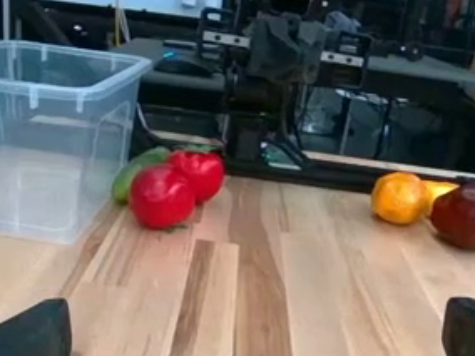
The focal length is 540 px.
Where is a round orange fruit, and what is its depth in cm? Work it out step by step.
Location: (400, 193)
Opposite edges: (373, 191), (428, 205)
Apparent size = √((428 − 373)² + (205 − 191)²) = 57 px
Real size ≈ 6.8 cm
Depth = focal length × real size ÷ apparent size = 540 × 6.8 ÷ 57 = 64.4 cm
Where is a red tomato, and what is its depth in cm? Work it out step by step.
Location: (163, 193)
Opposite edges: (129, 197), (194, 197)
Apparent size = 194 − 129 = 65 px
Real size ≈ 6.6 cm
Depth = focal length × real size ÷ apparent size = 540 × 6.6 ÷ 65 = 54.8 cm
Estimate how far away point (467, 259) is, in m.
0.595
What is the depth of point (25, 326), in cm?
9.1
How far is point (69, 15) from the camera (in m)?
3.211
